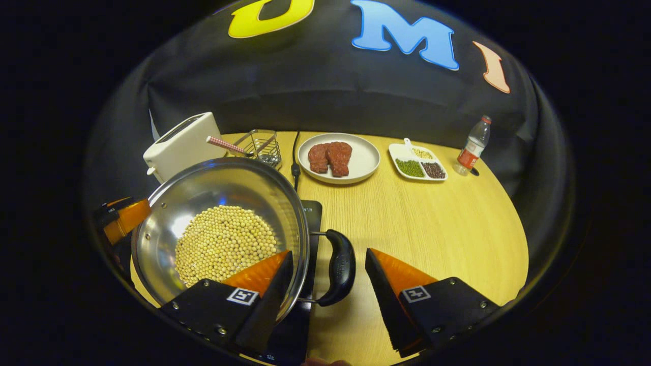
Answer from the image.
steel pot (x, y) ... (239, 185)
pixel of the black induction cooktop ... (313, 216)
